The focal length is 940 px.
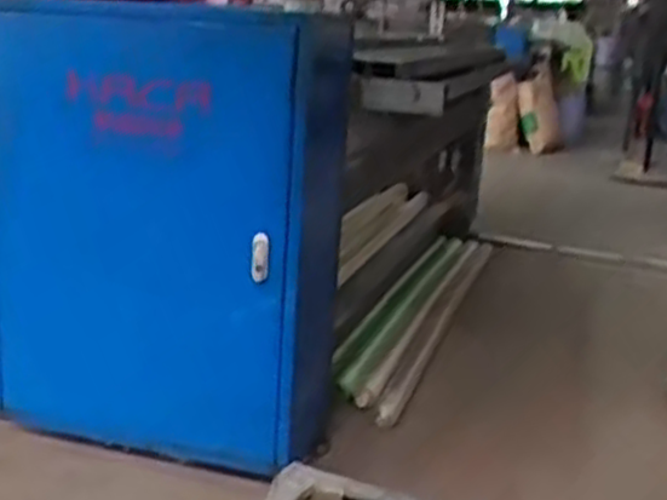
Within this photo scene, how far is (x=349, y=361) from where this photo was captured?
89.83 inches

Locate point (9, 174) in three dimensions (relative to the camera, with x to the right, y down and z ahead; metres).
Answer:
(-0.618, -0.143, 1.761)

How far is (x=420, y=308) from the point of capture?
2.69 metres

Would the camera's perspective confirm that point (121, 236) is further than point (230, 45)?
Yes

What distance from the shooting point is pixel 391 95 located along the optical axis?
5.852 feet

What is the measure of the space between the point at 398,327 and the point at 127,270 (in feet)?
3.04

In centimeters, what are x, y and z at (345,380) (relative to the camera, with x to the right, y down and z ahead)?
(2.8, 31.0, 222.7)

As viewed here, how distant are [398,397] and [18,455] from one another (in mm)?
852

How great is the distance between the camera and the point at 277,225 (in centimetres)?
163.1

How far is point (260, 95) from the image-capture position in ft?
5.17

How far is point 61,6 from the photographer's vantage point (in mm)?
1625

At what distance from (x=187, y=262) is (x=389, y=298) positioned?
113.8 centimetres

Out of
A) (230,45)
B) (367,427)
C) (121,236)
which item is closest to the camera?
(230,45)

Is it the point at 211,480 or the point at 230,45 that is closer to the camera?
the point at 230,45

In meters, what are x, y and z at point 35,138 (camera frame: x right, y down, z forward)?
(-0.552, -0.207, 1.720)

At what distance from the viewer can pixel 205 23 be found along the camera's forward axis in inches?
62.32

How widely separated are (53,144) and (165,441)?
605 mm

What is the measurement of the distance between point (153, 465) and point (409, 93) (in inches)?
34.46

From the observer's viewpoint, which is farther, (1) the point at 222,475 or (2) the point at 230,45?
(1) the point at 222,475

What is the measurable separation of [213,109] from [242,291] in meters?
0.33

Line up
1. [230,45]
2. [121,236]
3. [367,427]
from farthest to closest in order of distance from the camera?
[367,427], [121,236], [230,45]

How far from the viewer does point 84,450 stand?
74.15 inches

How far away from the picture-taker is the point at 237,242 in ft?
5.48
